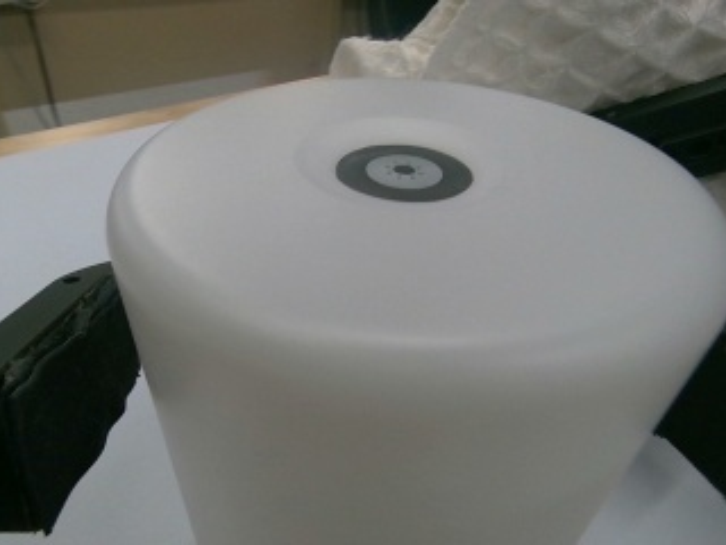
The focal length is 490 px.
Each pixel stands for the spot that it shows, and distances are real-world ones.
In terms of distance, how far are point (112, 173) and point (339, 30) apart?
5.784 feet

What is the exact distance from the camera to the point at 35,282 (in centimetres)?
22.5

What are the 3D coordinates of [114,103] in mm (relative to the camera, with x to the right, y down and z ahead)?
(-774, -528, 1463)

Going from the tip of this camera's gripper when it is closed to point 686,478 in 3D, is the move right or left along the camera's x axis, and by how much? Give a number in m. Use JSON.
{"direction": "right", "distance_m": 0.108}

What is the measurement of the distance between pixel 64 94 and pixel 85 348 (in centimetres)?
162.4

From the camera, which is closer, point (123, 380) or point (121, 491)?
point (123, 380)

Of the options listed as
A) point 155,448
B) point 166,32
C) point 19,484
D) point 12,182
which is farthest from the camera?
point 166,32

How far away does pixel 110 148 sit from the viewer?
34.9 centimetres

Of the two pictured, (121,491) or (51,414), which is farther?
(121,491)

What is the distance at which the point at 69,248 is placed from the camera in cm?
24.7

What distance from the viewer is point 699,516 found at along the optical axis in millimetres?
164

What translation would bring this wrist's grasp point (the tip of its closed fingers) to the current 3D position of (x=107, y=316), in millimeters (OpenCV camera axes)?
(-40, 5, -37)

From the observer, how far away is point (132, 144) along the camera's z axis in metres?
0.36

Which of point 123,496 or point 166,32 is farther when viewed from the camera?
point 166,32

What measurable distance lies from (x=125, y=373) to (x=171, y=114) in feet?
1.40

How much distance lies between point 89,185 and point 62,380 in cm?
28.0

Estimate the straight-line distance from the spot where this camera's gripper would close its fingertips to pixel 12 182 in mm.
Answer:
301

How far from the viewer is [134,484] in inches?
5.99

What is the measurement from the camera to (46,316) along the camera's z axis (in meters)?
0.07

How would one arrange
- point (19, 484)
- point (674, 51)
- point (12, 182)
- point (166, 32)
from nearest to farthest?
point (19, 484), point (674, 51), point (12, 182), point (166, 32)

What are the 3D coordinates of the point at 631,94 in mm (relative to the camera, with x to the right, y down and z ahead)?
(71, -47, 137)

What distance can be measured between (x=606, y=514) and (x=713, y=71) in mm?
131

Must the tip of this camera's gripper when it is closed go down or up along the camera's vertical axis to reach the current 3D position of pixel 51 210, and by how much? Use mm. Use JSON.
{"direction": "up", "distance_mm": 39}

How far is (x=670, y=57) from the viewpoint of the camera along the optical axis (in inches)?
5.20

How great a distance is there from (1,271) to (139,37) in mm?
1467

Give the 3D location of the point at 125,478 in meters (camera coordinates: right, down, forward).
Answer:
(-0.078, 0.067, 0.154)

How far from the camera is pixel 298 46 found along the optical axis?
1780 mm
